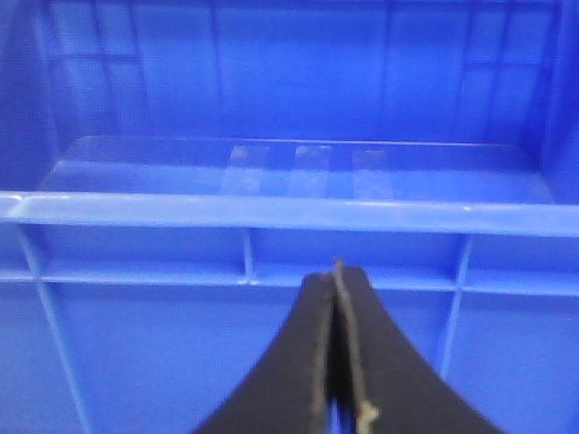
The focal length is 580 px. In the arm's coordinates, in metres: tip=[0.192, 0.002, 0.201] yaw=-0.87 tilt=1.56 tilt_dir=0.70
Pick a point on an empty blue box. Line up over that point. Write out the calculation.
Empty blue box: pixel (304, 209)
Going straight down, the gripper lands at: (337, 368)
Gap right in the image: about -0.009 m
Gap up in the image: about 0.062 m
Image right, in the arm's axes = (cos(yaw), sin(yaw)) = (cos(-0.87), sin(-0.87)) = (0.645, -0.764)
Image up, in the arm's axes = (-sin(yaw), cos(yaw)) = (0.764, 0.645)
Move = gap right * image right + gap up * image up = -0.009 * (0.645, -0.764) + 0.062 * (0.764, 0.645) = (0.042, 0.047) m
New position = tip + move = (0.192, 0.002) + (0.042, 0.047) = (0.234, 0.049) m
Distance to move = sqrt(0.042^2 + 0.047^2) = 0.063 m
Lined up already (within 0.02 m)? 0.063 >= 0.02, so no
